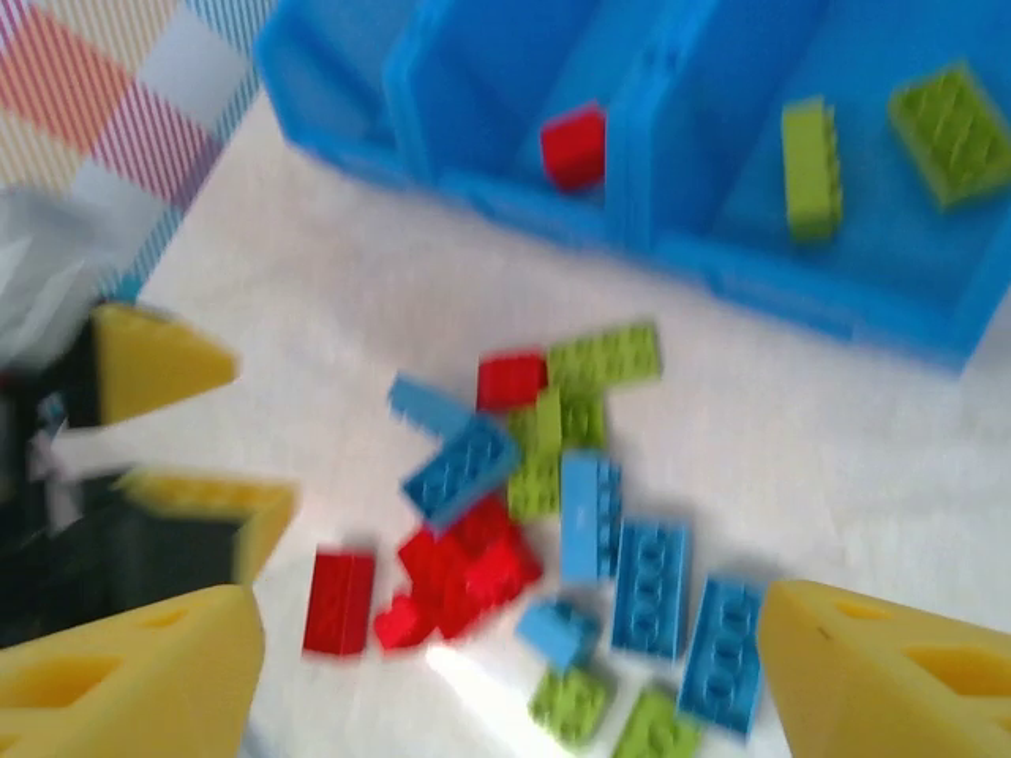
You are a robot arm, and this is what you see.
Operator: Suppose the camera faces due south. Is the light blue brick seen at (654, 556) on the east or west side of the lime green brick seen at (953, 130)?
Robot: East
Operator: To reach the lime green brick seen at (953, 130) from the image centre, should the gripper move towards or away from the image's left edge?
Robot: Away from
